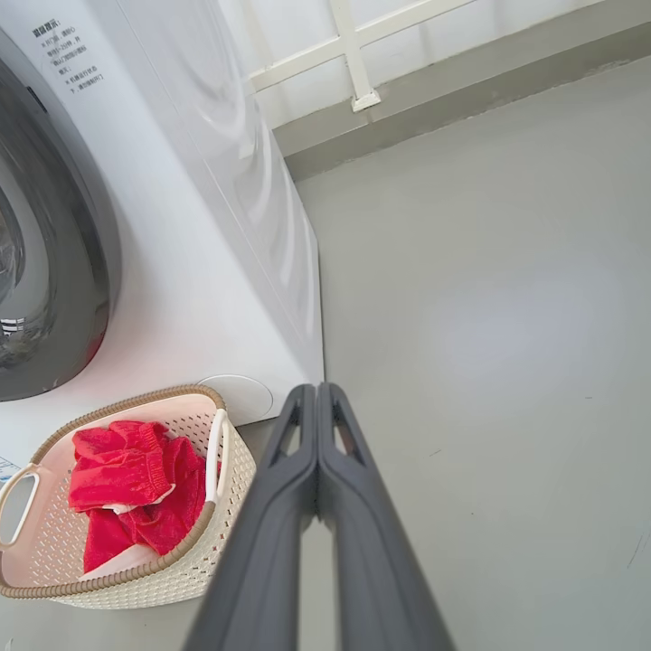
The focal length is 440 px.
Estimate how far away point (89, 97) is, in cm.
33.6
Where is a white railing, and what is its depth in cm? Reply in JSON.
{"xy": [344, 46], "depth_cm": 108.6}
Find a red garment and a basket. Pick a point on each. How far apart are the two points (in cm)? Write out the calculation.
Red garment: pixel (116, 480), depth ≈ 46.6 cm
Basket: pixel (35, 561), depth ≈ 50.6 cm
Offset across the image ≈ 15.8 cm
Depth offset = 50.6 - 46.6 = 4.0 cm
Distance = √(offset across the image² + depth offset²) = √(15.8² + 4.0²) = 16.3 cm
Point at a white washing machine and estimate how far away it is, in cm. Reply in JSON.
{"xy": [23, 254], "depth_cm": 40.4}
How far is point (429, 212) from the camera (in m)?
0.840
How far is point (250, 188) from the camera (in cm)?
54.3
